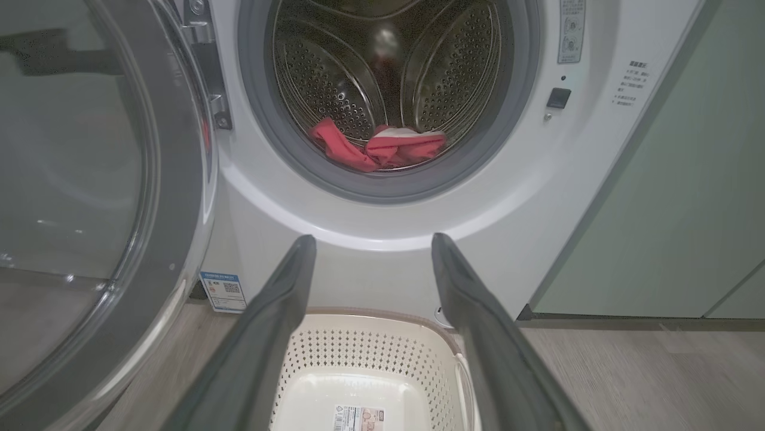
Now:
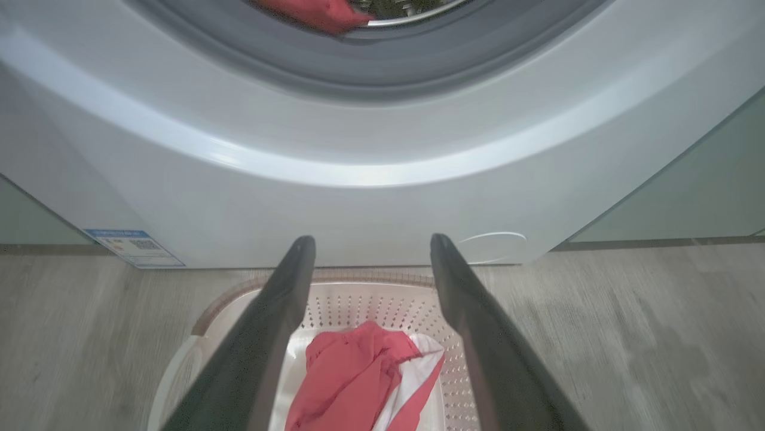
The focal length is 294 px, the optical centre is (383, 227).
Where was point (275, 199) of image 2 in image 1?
[324, 258]
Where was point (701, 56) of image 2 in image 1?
[548, 184]
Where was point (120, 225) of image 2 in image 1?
[224, 271]
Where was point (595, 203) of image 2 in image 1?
[533, 274]
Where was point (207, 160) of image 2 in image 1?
[294, 231]
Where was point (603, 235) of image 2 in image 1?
[560, 308]
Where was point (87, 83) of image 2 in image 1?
[250, 189]
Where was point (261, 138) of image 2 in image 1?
[324, 222]
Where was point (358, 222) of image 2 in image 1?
[372, 280]
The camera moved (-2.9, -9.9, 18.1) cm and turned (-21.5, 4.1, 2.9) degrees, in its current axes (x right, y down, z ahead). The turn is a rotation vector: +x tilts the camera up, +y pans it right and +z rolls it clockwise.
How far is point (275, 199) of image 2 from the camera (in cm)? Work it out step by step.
In image 1: (324, 258)
Lens distortion: small
Corrected for the turn = (324, 258) rotated by (21.5, -4.1, -2.9) degrees = (298, 149)
Parallax in y = 149 - 199 = -50 px
Pixels from centre = 149 - 227 = -78 px
Depth = (focal length * move down - pixels from centre * move ahead) / parallax = (294 * (-9.9) - (-78) * 18.1) / (-50) = (-2910.6 - (-1411.8)) / (-50) = -1498.8 / (-50) = 30.0 cm
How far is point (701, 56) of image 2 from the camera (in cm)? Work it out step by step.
In image 1: (548, 184)
Lens distortion: too large to triangulate
Depth by eye: about 19.1 cm
